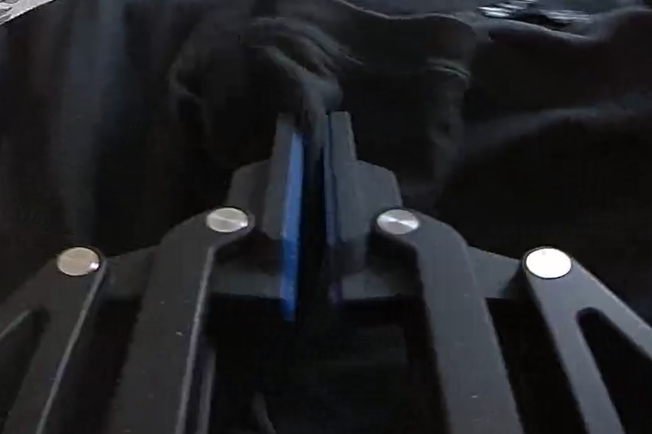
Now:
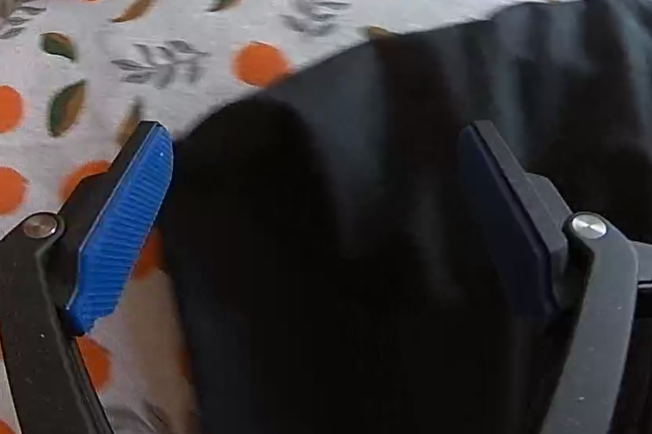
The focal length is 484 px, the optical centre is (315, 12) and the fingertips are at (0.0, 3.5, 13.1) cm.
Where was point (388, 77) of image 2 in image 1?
[12, 52]
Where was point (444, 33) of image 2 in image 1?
[56, 3]
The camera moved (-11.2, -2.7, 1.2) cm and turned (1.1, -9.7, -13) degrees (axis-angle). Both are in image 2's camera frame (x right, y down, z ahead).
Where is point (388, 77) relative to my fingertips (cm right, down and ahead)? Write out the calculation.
In image 1: (12, 52)
Lens distortion: too large to triangulate
Depth ≈ 16.7 cm
Right of the camera = (x - centre x) · depth / focal length = (388 - 315) · 16.7 / 484 = 2.5 cm
Down from the camera = (y - centre y) · depth / focal length = (77 - 12) · 16.7 / 484 = 2.2 cm
Offset = (right, down, depth) - fingertips = (2.5, 2.2, 16.7) - (0.0, 3.5, 13.1) = (2.5, -1.3, 3.6) cm
Would the fingertips close on that exact spot? no
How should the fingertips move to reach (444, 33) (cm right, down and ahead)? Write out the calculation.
In image 1: (56, 3)
Lens distortion: too large to triangulate
Depth ≈ 18.6 cm
Right of the camera = (x - centre x) · depth / focal length = (444 - 315) · 18.6 / 484 = 5.0 cm
Down from the camera = (y - centre y) · depth / focal length = (33 - 12) · 18.6 / 484 = 0.8 cm
Offset = (right, down, depth) - fingertips = (5.0, 0.8, 18.6) - (0.0, 3.5, 13.1) = (5.0, -2.7, 5.5) cm
Would the fingertips close on that exact spot? no
